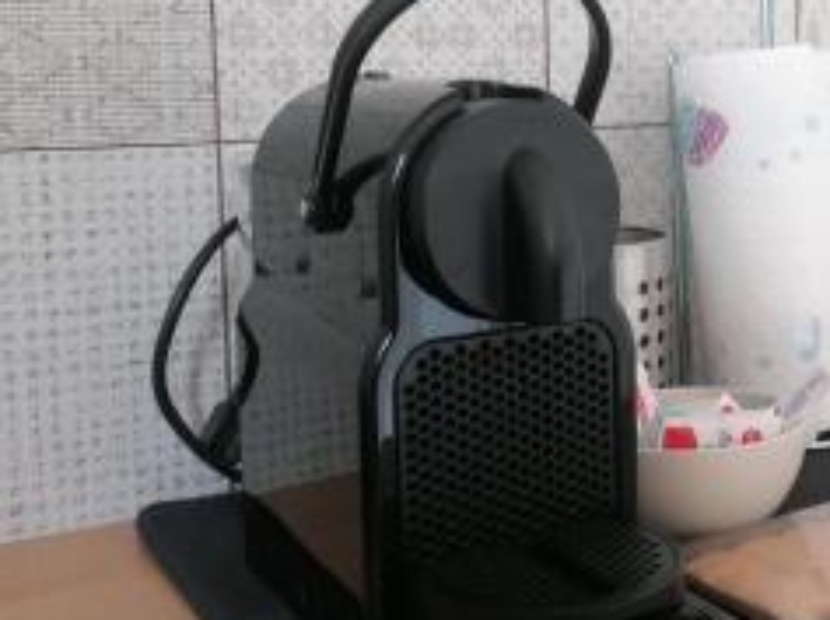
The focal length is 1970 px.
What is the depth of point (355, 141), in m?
0.88
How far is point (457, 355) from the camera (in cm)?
85.9
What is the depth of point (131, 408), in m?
1.07
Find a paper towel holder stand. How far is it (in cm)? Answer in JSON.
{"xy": [681, 253], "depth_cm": 123.7}
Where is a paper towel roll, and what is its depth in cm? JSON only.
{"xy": [768, 225], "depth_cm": 115.7}
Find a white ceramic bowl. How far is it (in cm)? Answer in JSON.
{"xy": [719, 481], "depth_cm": 99.4}
